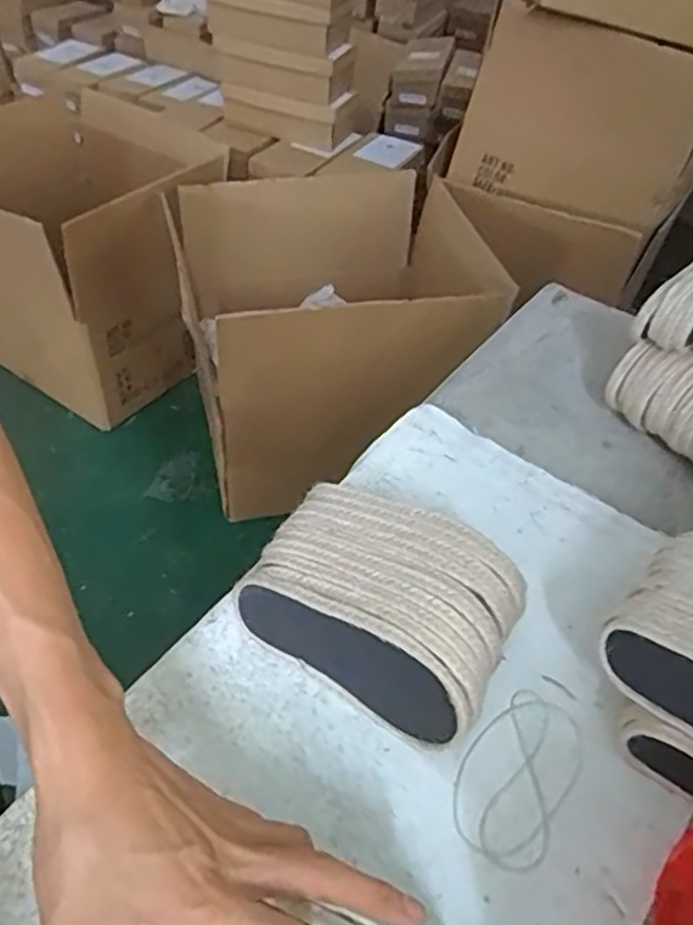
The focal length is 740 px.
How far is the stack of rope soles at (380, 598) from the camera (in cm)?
50.0
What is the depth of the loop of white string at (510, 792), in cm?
45.8
